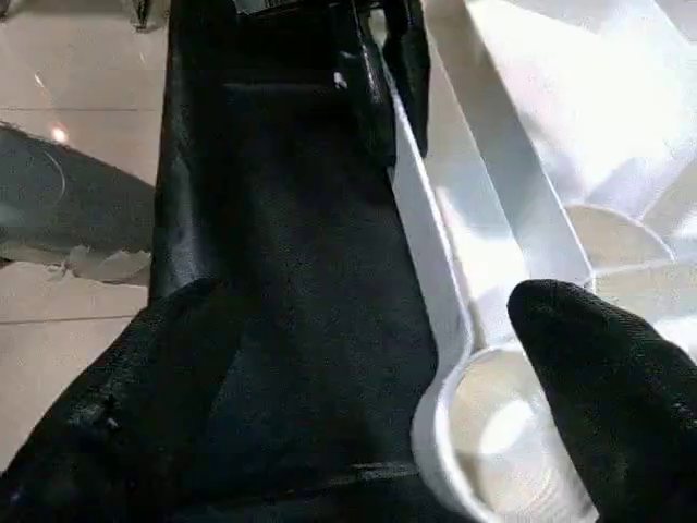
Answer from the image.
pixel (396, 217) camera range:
21.6 cm
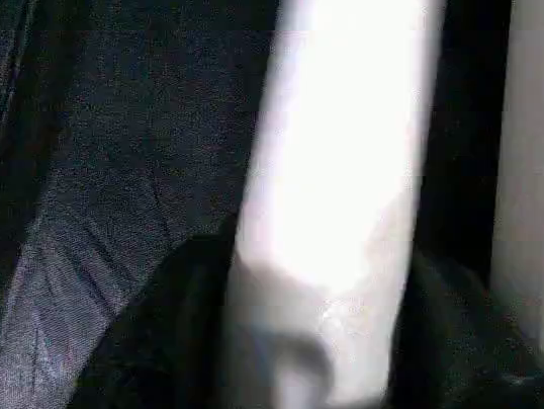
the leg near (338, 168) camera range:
8.2 cm
